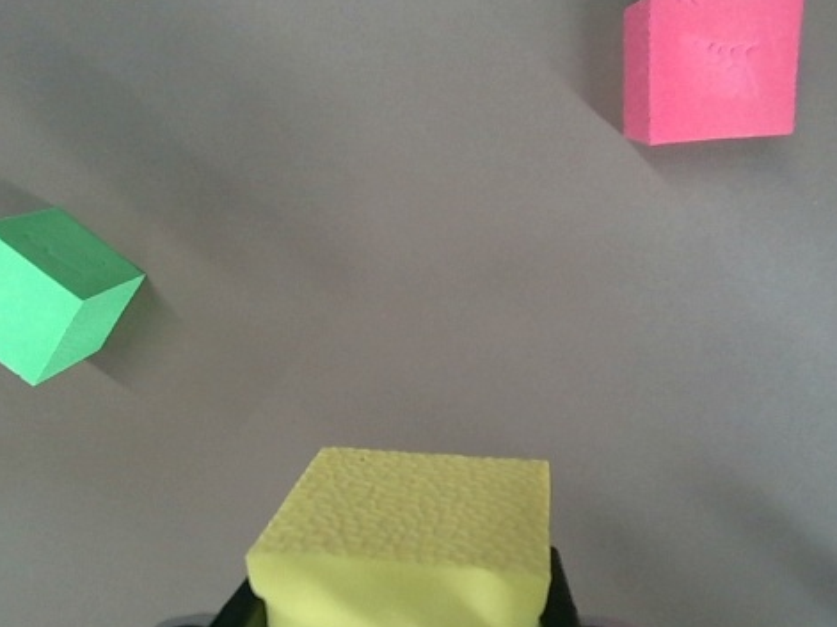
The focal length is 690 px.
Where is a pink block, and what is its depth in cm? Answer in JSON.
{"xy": [709, 54], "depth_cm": 28.4}
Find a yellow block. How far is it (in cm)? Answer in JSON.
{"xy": [398, 569], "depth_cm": 12.5}
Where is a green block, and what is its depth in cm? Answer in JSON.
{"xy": [39, 292], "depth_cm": 33.9}
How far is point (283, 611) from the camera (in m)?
0.131
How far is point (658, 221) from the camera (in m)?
0.368
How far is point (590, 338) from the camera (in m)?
0.393
